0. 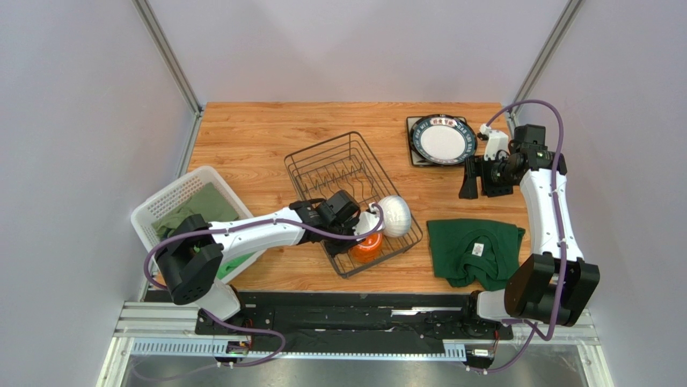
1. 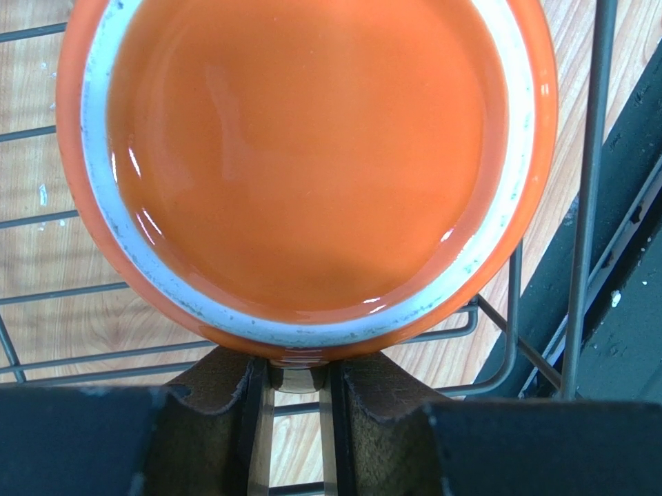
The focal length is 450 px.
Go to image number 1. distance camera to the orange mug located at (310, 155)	8.2 centimetres
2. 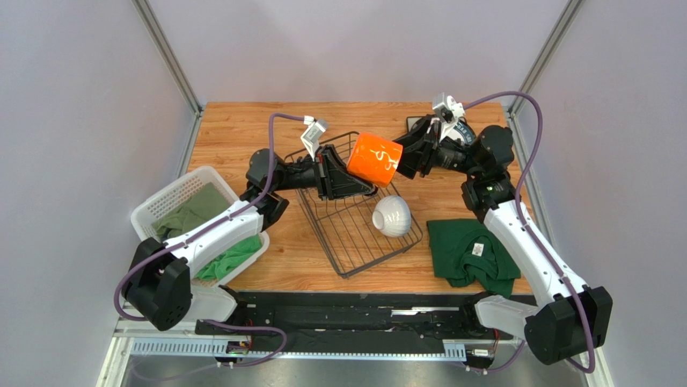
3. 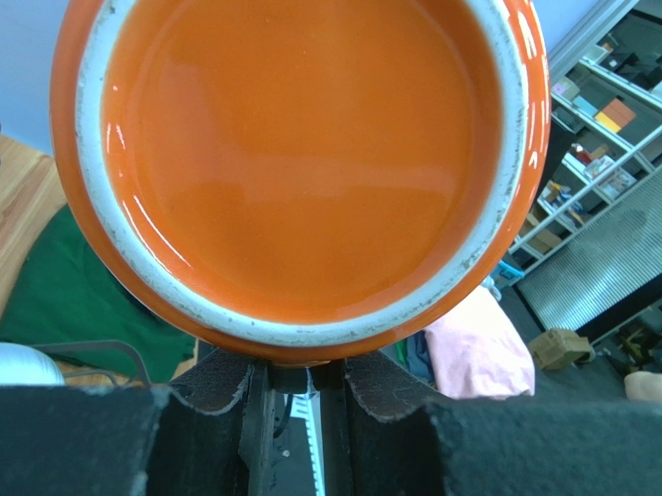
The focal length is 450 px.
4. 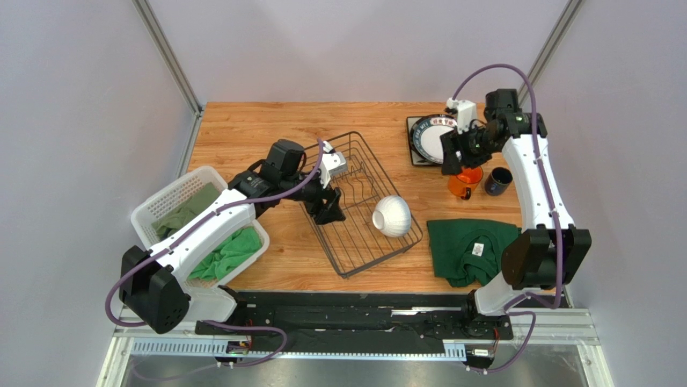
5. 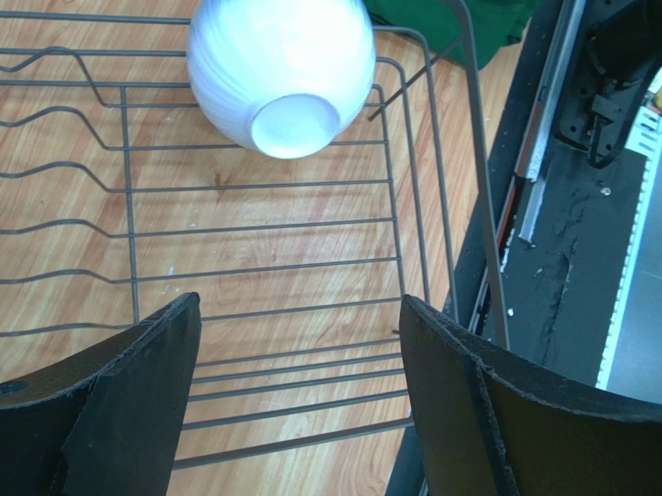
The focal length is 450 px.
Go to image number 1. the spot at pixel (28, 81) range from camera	16.3 centimetres
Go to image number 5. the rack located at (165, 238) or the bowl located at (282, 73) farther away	The rack
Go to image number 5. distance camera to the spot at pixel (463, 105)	40.2 centimetres
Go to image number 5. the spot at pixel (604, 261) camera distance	42.1 centimetres
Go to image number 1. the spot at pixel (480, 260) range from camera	8.8 centimetres
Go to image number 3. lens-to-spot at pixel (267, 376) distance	8.1 centimetres
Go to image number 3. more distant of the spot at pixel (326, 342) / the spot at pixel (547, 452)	The spot at pixel (326, 342)
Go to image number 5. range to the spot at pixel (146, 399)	9.5 centimetres
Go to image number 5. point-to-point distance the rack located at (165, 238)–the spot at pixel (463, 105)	27.7 centimetres
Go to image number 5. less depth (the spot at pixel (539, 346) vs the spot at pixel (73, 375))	The spot at pixel (73, 375)
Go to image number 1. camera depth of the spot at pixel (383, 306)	9.0 centimetres
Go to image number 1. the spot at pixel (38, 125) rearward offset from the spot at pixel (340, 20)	9.3 centimetres
